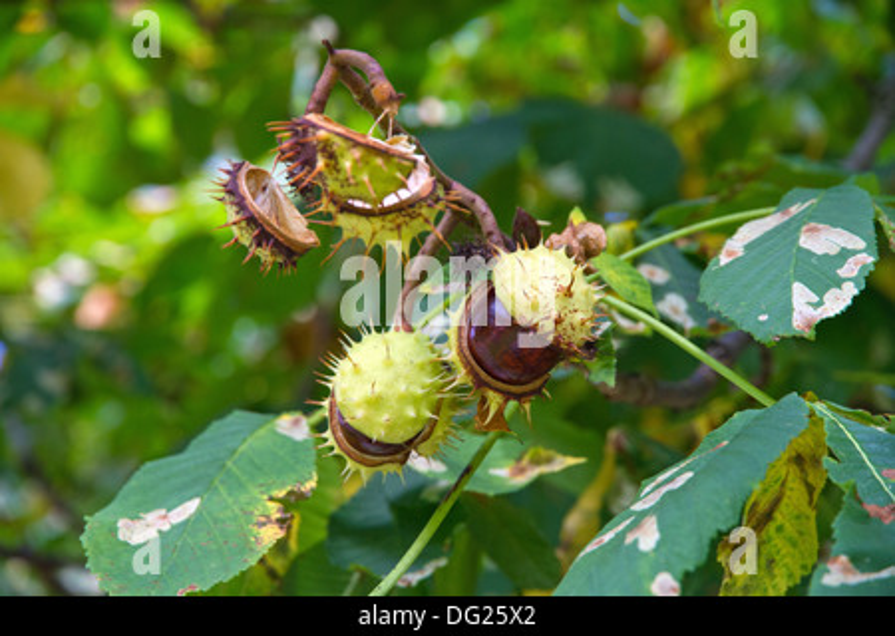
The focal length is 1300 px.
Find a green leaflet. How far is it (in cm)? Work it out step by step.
Location: (685, 507)
Opposite edges: (567, 595), (804, 402)
Size in pixels = √((804 − 567)² + (595 − 402)²) = 306 px
Physical size ≈ 9.6 cm
Distance from the camera = focal length × physical size / size in pixels = 1300 × 9.6 / 306 = 40.8 cm
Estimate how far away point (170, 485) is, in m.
0.506
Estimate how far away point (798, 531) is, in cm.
45.0
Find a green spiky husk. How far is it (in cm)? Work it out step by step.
Location: (390, 398)
Opposite edges: (376, 472), (400, 332)
Size in pixels = √((400 − 376)² + (472 − 332)²) = 142 px
Physical size ≈ 5.0 cm
Distance from the camera = focal length × physical size / size in pixels = 1300 × 5.0 / 142 = 45.8 cm
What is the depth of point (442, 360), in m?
0.471
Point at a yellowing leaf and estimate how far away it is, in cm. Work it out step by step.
Location: (780, 521)
Opposite edges: (748, 595), (820, 422)
Size in pixels = √((820 − 748)² + (595 − 422)²) = 187 px
Physical size ≈ 6.5 cm
Distance from the camera = focal length × physical size / size in pixels = 1300 × 6.5 / 187 = 45.2 cm
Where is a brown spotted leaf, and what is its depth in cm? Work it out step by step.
Location: (201, 507)
Opposite edges: (98, 577), (309, 436)
Size in pixels = √((309 − 98)² + (577 − 436)²) = 254 px
Physical size ≈ 9.6 cm
Distance from the camera = focal length × physical size / size in pixels = 1300 × 9.6 / 254 = 49.1 cm
